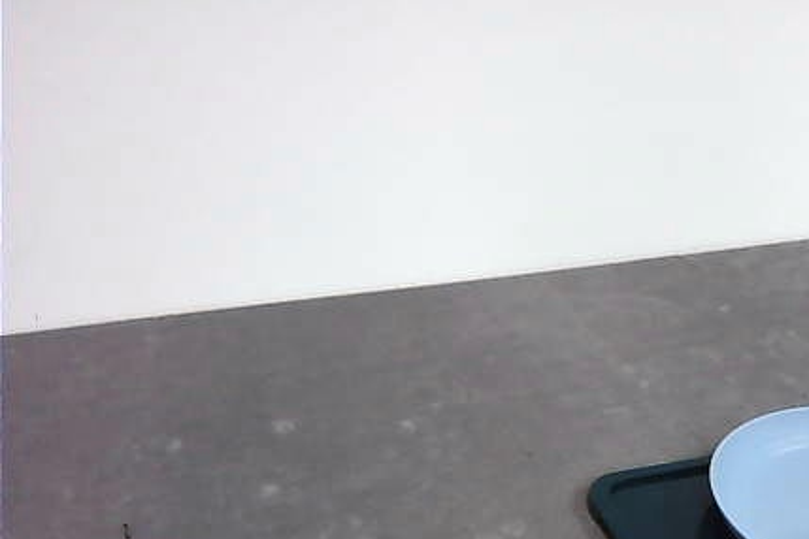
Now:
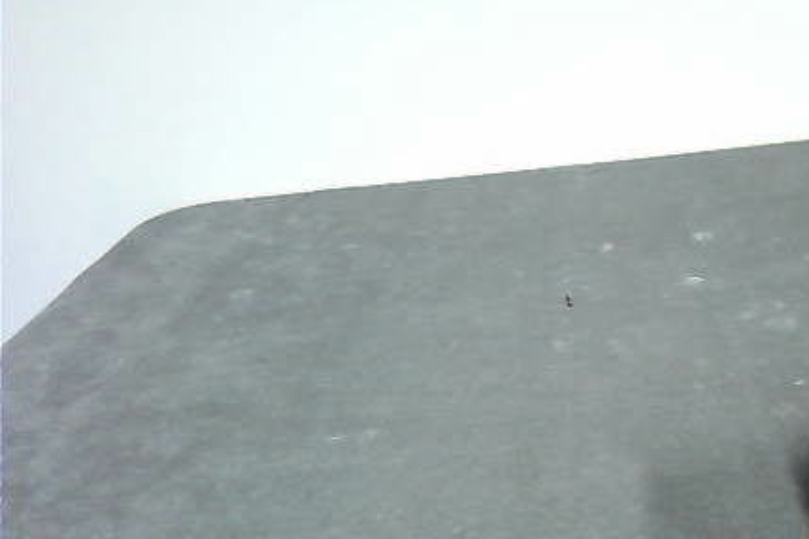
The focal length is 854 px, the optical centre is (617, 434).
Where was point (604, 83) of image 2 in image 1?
[170, 238]
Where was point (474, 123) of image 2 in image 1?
[12, 280]
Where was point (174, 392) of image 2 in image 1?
out of view
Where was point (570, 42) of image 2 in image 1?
[124, 199]
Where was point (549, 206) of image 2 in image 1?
[110, 382]
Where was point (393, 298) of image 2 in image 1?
out of view
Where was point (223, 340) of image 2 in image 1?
out of view
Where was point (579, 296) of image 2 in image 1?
[139, 523]
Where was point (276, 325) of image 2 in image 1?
out of view
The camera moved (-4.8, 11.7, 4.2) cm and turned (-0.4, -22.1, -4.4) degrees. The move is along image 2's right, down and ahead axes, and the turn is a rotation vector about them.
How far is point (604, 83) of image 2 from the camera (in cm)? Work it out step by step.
Same point in image 1: (170, 238)
Lens distortion: small
Without the rotation = (170, 238) rotated by (0.4, 22.1, 4.4) degrees = (548, 235)
Disparity in y = 235 − 83 = 152 px
Pixels from centre = 235 − 434 = -199 px
Depth = (focal length × move down − pixels from centre × move ahead) ÷ disparity = (854 × 11.7 − (-199) × 4.2) ÷ 152 = (9991.8 − (-835.8)) ÷ 152 = 10827.6 ÷ 152 = 71.2 cm
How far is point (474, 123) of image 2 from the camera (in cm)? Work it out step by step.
Same point in image 1: (12, 280)
Lens distortion: small
Without the rotation = (12, 280) rotated by (0.4, 22.1, 4.4) degrees = (427, 272)
Disparity in y = 272 − 123 = 149 px
Pixels from centre = 272 − 434 = -162 px
Depth = (focal length × move down − pixels from centre × move ahead) ÷ disparity = (854 × 11.7 − (-162) × 4.2) ÷ 149 = (9991.8 − (-680.4)) ÷ 149 = 10672.2 ÷ 149 = 71.6 cm
